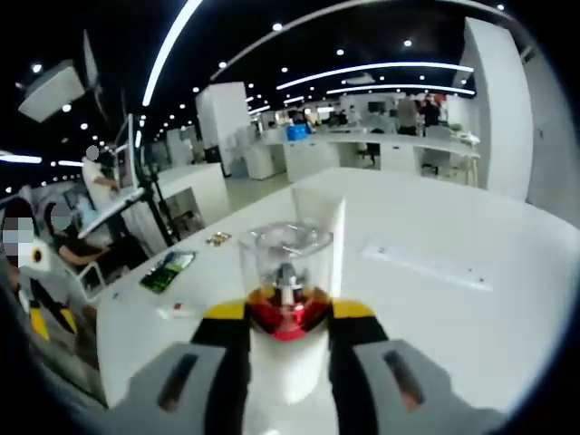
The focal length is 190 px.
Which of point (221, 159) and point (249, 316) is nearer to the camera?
point (249, 316)

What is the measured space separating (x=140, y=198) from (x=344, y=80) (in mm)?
6293

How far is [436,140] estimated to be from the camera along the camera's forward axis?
200.3 cm

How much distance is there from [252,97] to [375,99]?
12.092 ft

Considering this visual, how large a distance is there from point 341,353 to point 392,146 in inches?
86.06

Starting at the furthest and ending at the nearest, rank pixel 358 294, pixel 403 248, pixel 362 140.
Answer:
pixel 362 140 → pixel 403 248 → pixel 358 294

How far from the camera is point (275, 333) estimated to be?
0.08 m

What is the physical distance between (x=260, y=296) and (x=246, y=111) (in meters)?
5.00

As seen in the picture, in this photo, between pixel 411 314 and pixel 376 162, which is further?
pixel 376 162

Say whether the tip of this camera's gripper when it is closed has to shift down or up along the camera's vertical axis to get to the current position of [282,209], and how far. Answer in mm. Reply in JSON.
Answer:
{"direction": "up", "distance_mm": 75}

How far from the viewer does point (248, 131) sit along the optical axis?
11.565ft

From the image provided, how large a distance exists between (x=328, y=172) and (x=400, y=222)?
541mm

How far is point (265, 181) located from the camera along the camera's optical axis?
11.717 feet

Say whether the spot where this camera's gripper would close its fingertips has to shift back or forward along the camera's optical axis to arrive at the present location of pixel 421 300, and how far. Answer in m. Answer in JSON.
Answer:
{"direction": "forward", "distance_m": 0.089}

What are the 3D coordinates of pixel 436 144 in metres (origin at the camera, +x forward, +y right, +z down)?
(1.619, 1.719, -0.842)

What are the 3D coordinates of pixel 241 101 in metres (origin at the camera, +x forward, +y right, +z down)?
(4.003, -1.213, -2.876)

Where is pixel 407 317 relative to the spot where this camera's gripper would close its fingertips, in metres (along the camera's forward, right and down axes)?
(0.073, 0.153, 0.088)

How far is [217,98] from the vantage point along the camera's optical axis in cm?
358.7

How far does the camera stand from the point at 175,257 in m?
0.43

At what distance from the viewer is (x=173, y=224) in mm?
1460

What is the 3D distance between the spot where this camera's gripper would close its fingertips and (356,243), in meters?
0.28

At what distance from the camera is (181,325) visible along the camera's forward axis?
241mm

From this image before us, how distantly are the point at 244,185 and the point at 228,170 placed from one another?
101.9 centimetres

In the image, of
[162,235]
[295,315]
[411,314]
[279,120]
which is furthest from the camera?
[279,120]

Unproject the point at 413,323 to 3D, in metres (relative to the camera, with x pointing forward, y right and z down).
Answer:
(0.188, 0.170, 0.149)

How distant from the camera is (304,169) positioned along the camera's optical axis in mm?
2802

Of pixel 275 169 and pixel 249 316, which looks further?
pixel 275 169
